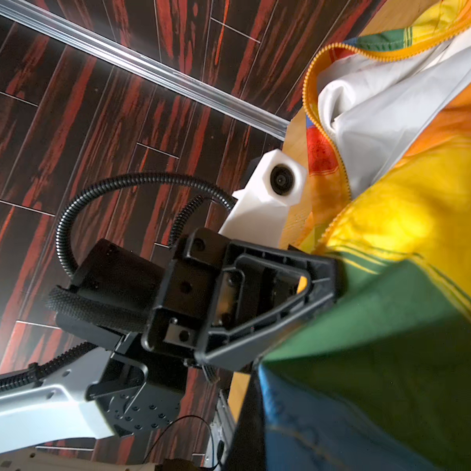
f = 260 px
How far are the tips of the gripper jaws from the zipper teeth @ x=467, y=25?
0.307 meters
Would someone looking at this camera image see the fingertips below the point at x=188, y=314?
yes
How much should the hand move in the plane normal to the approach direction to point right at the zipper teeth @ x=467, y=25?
0.177 meters to the right and 0.135 meters up
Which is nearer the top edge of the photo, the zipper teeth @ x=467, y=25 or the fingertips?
the zipper teeth @ x=467, y=25
